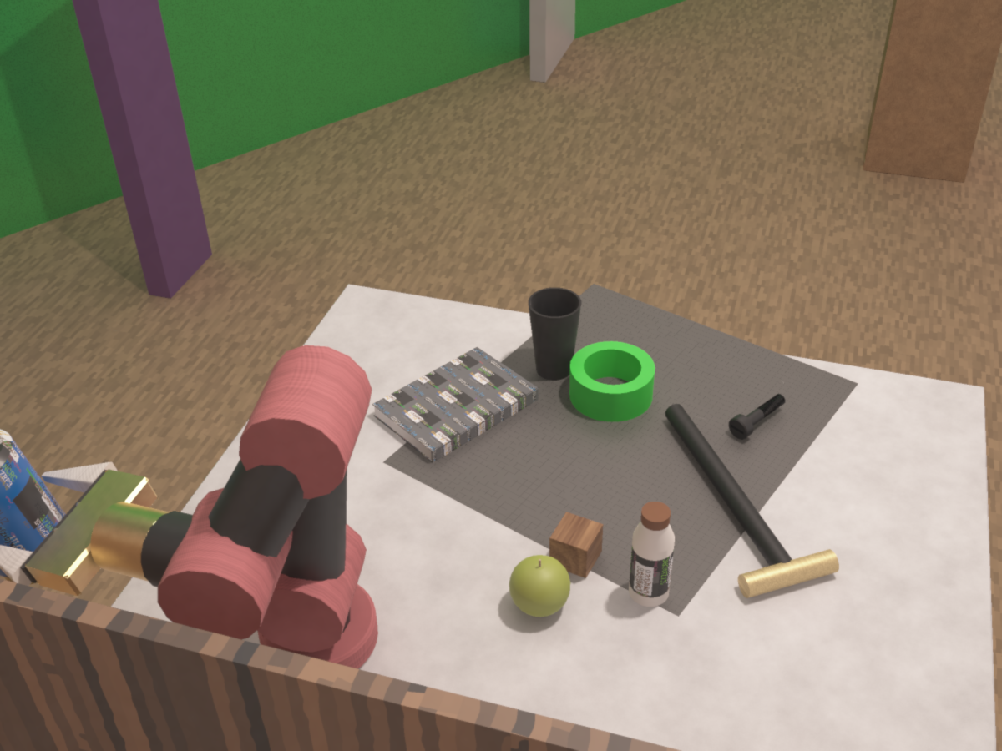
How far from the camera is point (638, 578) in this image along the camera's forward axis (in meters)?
1.209

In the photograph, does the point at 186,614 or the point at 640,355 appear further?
the point at 640,355

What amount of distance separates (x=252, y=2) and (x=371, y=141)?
601 mm

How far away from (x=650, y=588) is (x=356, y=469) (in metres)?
0.409

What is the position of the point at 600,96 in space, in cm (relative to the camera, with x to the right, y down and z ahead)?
(37.1, -103.8, 419.8)

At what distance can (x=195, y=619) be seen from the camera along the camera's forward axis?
0.994 m

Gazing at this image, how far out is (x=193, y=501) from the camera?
4.502ft

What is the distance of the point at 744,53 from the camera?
4476 mm

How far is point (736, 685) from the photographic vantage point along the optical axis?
1.147m

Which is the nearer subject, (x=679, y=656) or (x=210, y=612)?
(x=210, y=612)

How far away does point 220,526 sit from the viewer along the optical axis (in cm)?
98.7

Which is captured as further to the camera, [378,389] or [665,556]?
[378,389]

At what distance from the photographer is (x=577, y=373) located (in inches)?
57.98

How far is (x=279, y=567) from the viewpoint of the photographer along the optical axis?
1.016 meters

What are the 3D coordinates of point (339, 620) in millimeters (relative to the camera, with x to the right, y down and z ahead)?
(-157, 238, 1098)

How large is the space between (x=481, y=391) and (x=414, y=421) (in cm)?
10.3

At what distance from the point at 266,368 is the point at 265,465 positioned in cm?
201.9
